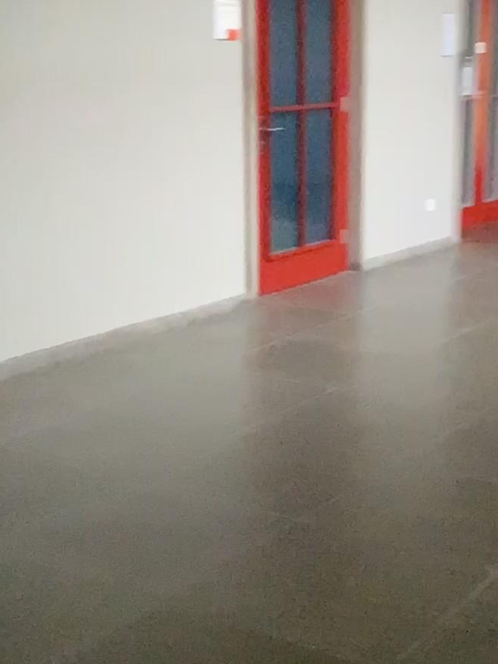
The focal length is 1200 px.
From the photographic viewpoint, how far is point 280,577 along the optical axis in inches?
134

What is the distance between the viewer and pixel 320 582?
3368 mm

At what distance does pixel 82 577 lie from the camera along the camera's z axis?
3404 millimetres

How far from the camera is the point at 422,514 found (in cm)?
384

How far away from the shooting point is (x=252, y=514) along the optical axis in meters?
3.86

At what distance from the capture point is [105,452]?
444 centimetres
